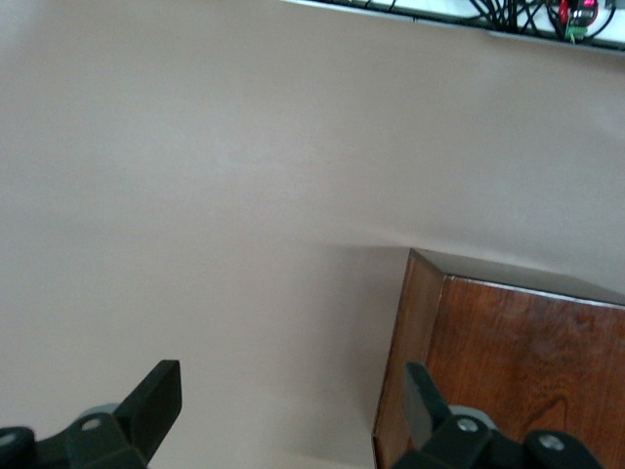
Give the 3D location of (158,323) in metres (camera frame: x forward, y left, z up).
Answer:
(0.669, 0.279, -0.151)

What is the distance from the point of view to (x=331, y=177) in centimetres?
62.2

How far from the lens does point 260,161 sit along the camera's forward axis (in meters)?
0.63

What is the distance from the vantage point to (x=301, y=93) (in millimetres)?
610

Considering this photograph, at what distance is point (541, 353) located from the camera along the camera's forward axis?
0.42m

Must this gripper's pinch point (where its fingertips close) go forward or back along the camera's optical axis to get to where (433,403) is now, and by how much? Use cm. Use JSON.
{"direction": "back", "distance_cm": 4.6}

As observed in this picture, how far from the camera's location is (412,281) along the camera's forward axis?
56.9 centimetres

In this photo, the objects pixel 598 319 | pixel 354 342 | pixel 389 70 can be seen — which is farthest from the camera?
pixel 354 342

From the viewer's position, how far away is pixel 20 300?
2.232 feet

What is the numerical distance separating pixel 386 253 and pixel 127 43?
0.55m

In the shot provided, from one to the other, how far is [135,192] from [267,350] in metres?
0.35

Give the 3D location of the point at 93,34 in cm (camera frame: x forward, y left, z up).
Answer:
(62.1, 36.8, 33.8)

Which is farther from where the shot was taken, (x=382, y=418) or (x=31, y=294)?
(x=31, y=294)

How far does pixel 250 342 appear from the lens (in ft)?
2.17

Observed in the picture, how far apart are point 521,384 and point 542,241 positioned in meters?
0.28

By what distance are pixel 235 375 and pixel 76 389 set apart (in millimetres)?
303

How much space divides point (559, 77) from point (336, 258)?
1.471ft

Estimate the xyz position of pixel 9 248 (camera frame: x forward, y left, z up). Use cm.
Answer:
(67.1, 54.8, -1.8)

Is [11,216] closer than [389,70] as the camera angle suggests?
No

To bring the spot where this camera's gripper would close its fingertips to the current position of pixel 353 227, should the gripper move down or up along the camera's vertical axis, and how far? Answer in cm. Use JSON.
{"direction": "up", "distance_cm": 8.1}

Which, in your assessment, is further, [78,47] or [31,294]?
[31,294]

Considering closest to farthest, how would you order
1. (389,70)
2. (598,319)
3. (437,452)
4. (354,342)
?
(437,452), (598,319), (389,70), (354,342)

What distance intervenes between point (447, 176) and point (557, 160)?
0.566 feet

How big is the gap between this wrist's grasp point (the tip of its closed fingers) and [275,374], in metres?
0.54

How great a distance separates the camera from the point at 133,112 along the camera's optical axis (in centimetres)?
63.1

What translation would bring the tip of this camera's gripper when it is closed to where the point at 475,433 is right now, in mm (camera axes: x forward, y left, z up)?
(-63, -53, 10)

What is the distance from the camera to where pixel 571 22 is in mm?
566
